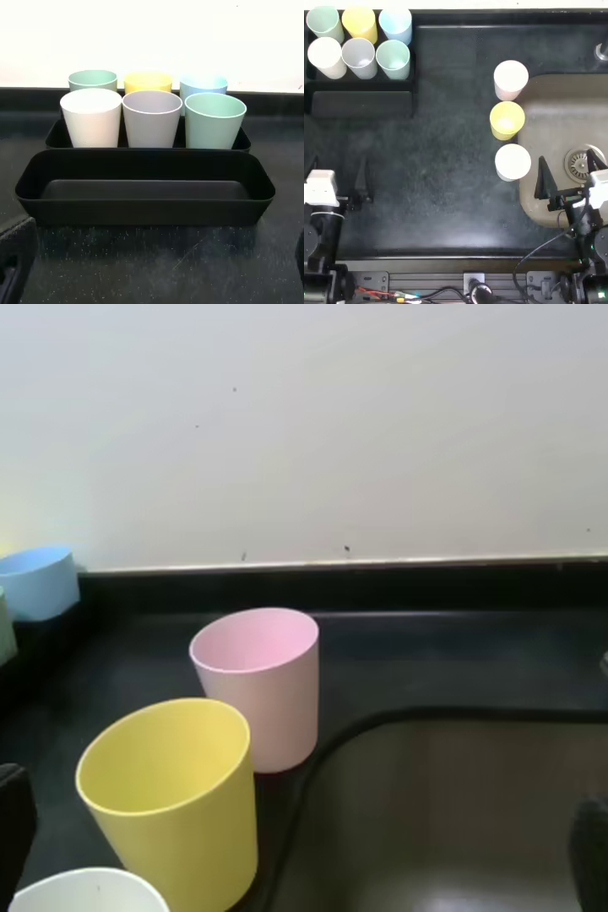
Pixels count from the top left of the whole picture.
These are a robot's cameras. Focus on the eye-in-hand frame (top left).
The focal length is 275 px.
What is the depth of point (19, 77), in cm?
51.3
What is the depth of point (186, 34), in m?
0.481
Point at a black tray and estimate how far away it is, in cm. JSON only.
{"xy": [141, 207], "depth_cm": 28.0}
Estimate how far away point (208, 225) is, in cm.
30.1
